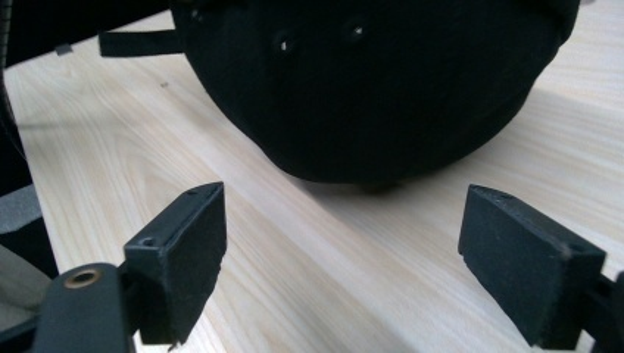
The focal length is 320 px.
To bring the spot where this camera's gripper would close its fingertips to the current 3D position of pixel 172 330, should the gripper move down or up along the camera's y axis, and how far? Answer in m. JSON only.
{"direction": "down", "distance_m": 0.025}

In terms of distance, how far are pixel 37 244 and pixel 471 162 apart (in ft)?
1.254

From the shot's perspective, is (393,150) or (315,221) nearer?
(393,150)

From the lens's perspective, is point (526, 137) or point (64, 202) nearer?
point (526, 137)

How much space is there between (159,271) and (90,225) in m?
0.190

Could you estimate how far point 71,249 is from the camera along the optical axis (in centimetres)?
19.9

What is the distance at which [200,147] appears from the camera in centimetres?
25.0

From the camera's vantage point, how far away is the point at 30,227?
1.074 ft

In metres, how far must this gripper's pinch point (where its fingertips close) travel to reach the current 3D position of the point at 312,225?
0.070

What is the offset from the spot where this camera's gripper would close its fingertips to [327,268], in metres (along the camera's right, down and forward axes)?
(-0.001, 0.039, 0.046)

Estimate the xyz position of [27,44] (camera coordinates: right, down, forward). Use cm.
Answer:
(-82.1, -38.0, 91.9)

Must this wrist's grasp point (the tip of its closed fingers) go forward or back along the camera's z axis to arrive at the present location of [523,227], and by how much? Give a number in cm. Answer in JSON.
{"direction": "back", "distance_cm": 4.1}

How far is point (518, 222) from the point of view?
0.240 feet

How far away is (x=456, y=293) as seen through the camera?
0.458 feet

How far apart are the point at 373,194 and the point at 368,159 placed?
47 mm

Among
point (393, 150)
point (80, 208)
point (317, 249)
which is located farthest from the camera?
point (80, 208)

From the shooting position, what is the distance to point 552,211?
0.527ft

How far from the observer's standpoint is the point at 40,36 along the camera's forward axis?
0.925 metres

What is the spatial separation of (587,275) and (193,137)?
256mm

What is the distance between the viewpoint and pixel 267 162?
22.4 cm

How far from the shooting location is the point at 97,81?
39.0cm

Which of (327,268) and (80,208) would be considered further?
(80,208)

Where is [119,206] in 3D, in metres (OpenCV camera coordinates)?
(-0.131, 0.021, 0.218)

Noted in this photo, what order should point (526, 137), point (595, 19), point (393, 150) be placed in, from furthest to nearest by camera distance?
point (595, 19)
point (526, 137)
point (393, 150)

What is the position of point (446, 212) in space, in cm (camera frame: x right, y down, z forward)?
(7.2, 1.9, 17.0)

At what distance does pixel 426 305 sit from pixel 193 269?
0.107 metres

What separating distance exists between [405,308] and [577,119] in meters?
0.173
